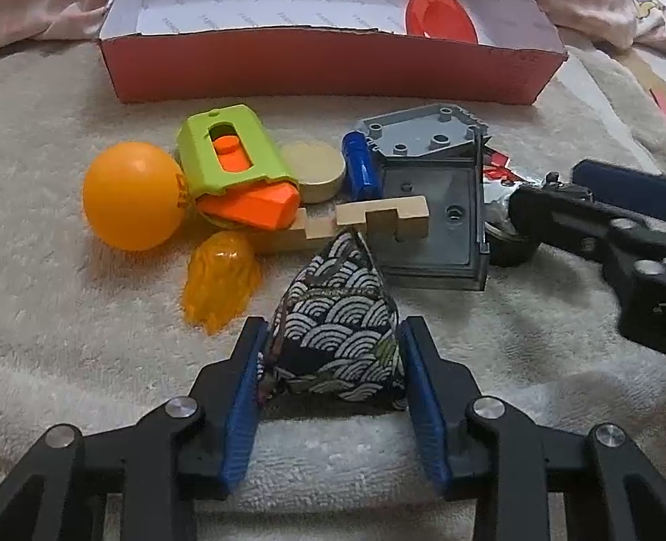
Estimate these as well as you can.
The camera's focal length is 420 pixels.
**Question:** Camera distance of the surface at (240, 475)? (Unit: centimetres) Just the number.
**Answer:** 7.7

**Question:** Is the surface at (322, 37) more than 7cm from where the picture was taken?
**Answer:** Yep

**Question:** how far away is the surface at (298, 517) from the camera in this shot
(Unit: centimetres) Just the number.
**Answer:** 10.3

**Question:** Tell me the distance between the camera and the surface at (418, 302). (Unit: centimetres) Just the number.
**Answer:** 15.0

**Question:** Where along the depth axis is the surface at (6, 26), counting from the camera? (Unit: centimetres) Just the number.
**Answer:** 20.7

